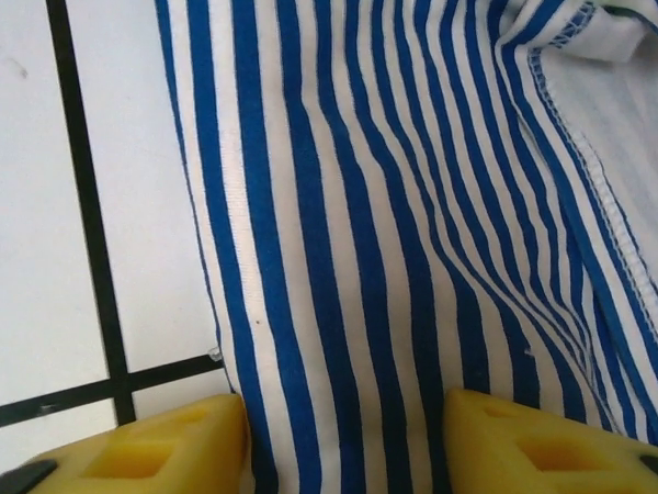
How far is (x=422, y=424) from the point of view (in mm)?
94

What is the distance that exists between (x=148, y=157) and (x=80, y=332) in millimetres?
42

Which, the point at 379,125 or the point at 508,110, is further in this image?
the point at 508,110

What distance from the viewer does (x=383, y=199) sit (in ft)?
0.326

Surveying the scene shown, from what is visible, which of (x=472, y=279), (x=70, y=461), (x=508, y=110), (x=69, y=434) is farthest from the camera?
(x=508, y=110)

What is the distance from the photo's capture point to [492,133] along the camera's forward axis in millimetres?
127

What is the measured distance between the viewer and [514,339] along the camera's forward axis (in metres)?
0.100

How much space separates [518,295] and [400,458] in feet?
0.176

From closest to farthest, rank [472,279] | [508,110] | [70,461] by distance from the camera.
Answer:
1. [70,461]
2. [472,279]
3. [508,110]

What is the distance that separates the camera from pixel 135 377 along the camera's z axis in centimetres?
9.2

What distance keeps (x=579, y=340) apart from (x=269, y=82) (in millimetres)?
106

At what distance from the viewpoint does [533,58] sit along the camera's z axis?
132 millimetres

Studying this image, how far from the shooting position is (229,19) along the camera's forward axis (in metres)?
0.089

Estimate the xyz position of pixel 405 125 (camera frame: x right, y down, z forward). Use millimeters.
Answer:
(20, -32, 115)

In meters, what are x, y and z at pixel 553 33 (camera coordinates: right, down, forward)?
(0.065, -0.062, 0.126)

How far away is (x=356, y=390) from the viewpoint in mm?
90

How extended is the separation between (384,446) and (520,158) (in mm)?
90

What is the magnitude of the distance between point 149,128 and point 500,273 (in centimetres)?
9.7

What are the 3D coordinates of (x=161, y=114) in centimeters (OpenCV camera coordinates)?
(-4.0, -3.2, 10.5)

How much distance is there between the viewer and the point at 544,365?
9.8 centimetres

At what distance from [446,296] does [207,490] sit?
6.3cm

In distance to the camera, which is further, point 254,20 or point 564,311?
point 564,311

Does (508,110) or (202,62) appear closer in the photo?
(202,62)
